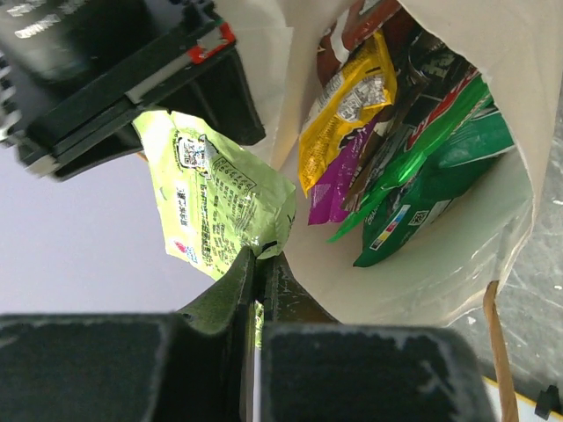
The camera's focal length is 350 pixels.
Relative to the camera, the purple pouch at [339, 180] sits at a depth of 11.6 in.
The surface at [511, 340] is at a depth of 17.6 in.
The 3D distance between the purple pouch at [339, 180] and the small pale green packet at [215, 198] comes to 6.5 in.
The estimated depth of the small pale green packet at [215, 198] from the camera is 5.9 in.
